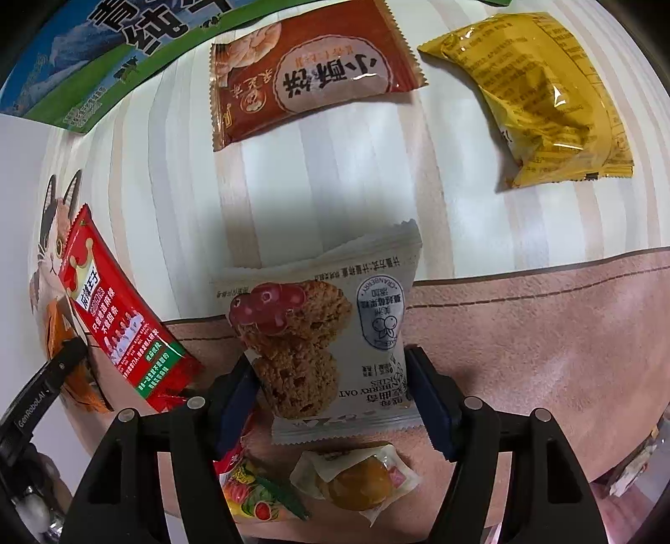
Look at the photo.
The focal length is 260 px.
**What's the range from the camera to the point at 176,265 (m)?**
0.117 m.

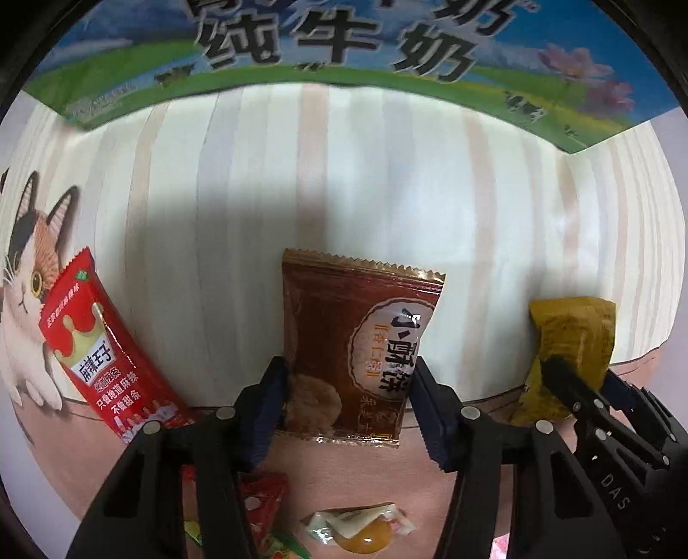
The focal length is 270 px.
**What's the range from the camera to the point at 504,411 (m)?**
0.143 m.

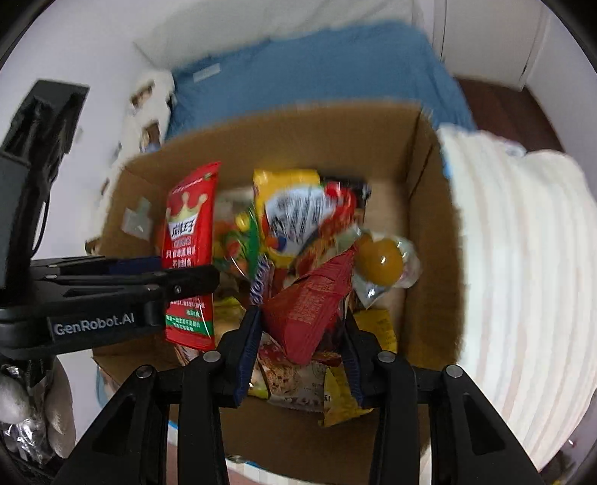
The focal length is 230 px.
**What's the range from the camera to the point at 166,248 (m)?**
0.158 m.

